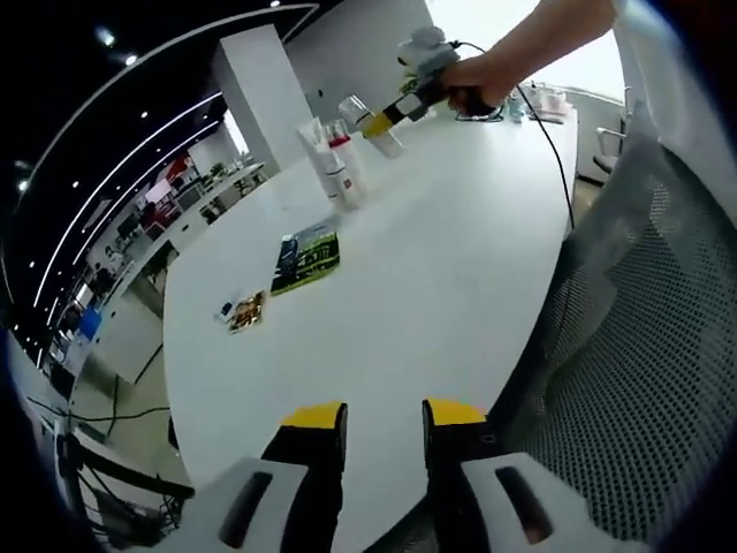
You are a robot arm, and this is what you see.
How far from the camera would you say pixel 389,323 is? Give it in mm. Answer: The depth is 235 mm.
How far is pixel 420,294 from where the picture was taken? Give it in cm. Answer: I'd estimate 24.8 cm.
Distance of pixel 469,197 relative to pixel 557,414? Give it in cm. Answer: I'd say 32.7 cm.
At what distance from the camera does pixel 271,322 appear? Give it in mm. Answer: Its depth is about 290 mm.
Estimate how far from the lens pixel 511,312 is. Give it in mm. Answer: Its depth is about 199 mm.
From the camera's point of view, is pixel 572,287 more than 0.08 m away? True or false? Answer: true
